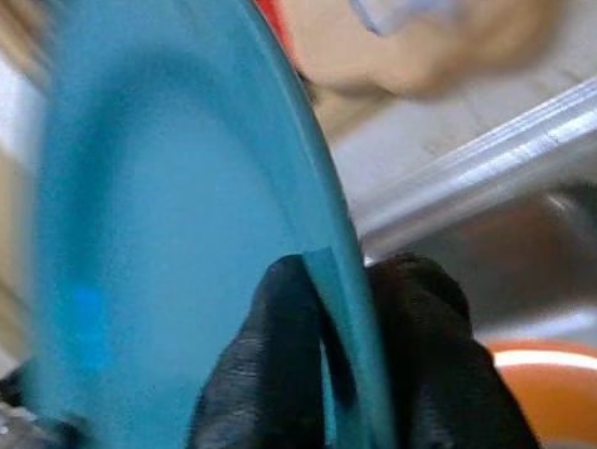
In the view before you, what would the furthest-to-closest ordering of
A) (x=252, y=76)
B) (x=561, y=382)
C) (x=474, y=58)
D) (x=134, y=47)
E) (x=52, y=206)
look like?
1. (x=474, y=58)
2. (x=561, y=382)
3. (x=52, y=206)
4. (x=134, y=47)
5. (x=252, y=76)

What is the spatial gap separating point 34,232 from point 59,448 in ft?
0.315

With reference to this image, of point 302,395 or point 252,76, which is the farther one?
point 252,76

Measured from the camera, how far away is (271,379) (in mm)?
63

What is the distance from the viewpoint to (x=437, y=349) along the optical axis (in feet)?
0.218

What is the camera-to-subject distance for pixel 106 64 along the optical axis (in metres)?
0.156

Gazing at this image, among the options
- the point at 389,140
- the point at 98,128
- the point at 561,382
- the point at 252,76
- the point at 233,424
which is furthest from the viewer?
the point at 389,140

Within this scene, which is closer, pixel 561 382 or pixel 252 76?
pixel 252 76

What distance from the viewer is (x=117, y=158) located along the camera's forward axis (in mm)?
178

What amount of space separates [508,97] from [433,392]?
19.62 inches

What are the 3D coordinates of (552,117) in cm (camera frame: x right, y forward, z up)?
(23.4, 46.8, 9.8)

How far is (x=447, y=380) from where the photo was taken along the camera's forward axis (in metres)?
0.063

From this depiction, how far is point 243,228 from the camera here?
4.80 inches

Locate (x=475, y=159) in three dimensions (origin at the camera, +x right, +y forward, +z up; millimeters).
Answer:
(181, 520, 67)

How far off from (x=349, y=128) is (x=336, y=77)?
0.212ft

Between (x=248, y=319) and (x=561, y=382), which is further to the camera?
(x=561, y=382)

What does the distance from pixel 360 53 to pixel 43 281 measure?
40.7cm

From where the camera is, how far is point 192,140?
13.5cm

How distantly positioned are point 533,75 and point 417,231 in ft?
0.603

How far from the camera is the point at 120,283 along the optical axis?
199mm

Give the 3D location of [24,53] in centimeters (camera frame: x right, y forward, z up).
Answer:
(-42.0, 76.5, 26.1)

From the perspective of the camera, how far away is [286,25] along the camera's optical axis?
1.792 ft
